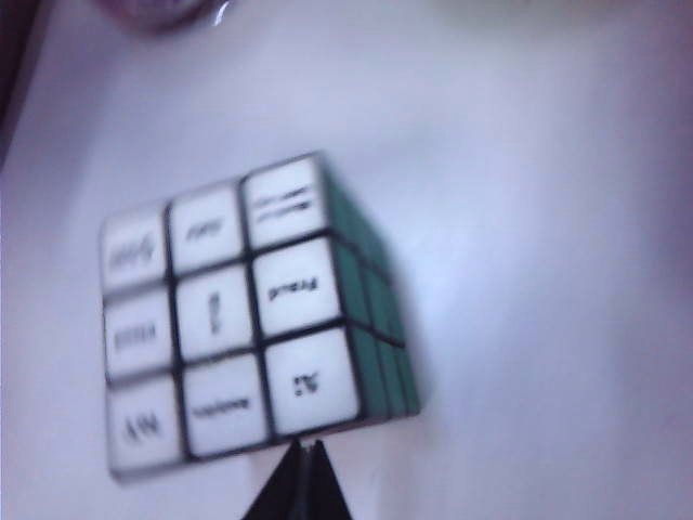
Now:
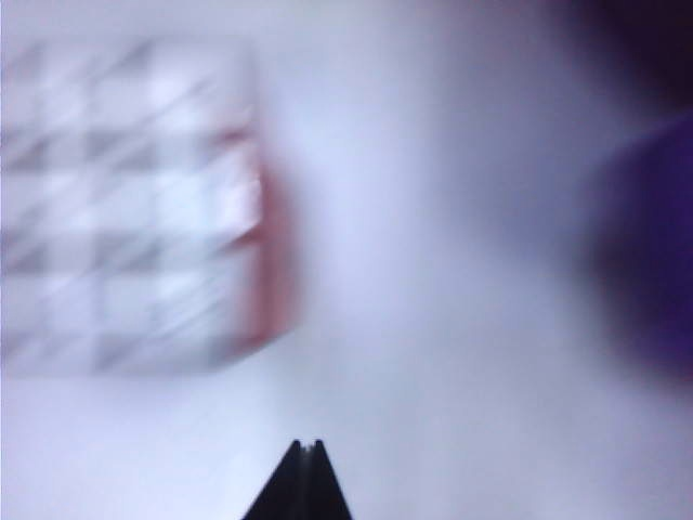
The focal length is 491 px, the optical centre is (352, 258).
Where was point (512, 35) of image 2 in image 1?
out of view
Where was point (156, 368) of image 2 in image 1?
hidden
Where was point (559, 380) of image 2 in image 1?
out of view
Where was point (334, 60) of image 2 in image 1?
[544, 108]
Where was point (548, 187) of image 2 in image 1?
out of view
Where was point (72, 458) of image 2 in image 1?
hidden
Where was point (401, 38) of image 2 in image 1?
[617, 83]
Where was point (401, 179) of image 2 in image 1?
[617, 222]
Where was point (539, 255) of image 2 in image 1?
out of view
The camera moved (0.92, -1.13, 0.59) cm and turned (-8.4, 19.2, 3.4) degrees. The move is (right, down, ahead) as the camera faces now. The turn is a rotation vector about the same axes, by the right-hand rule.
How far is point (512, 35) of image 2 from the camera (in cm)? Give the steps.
Match in image 1: out of view, so can't triangulate
Depth by eye ≈ 15.6 cm
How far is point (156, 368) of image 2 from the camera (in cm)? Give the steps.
Match in image 1: hidden, so can't triangulate
Depth by eye ≈ 14.1 cm
